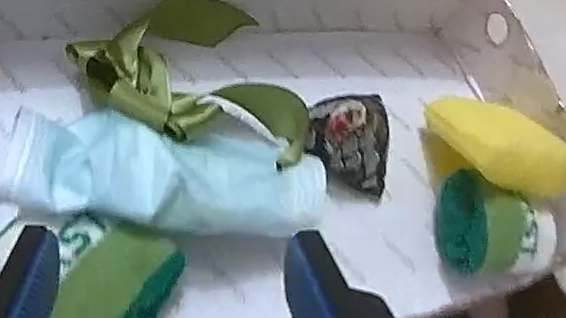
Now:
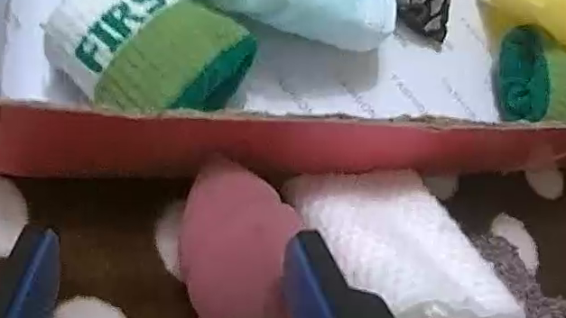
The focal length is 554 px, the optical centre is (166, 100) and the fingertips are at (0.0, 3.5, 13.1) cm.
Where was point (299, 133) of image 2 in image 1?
out of view
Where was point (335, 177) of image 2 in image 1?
out of view
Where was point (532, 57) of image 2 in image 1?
[471, 206]
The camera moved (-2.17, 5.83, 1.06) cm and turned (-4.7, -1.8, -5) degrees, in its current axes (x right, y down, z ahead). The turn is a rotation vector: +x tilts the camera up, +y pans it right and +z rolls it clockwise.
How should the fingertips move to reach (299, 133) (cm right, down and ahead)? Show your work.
Match in image 1: out of view, so can't triangulate
Estimated depth: about 14.5 cm
Right of the camera = (x - centre x) * depth / focal length = (299 - 166) * 14.5 / 554 = 3.5 cm
Down from the camera = (y - centre y) * depth / focal length = (133 - 100) * 14.5 / 554 = 0.9 cm
Offset = (right, down, depth) - fingertips = (3.5, 0.9, 14.5) - (0.0, 3.5, 13.1) = (3.5, -2.6, 1.4) cm
Between the fingers? no
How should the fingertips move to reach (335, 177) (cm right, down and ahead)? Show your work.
Match in image 1: out of view, so can't triangulate
Estimated depth: about 17.2 cm
Right of the camera: about 5.4 cm
Down from the camera: about 2.5 cm
Offset = (right, down, depth) - fingertips = (5.4, 2.5, 17.2) - (0.0, 3.5, 13.1) = (5.4, -1.0, 4.1) cm
Between the fingers? no
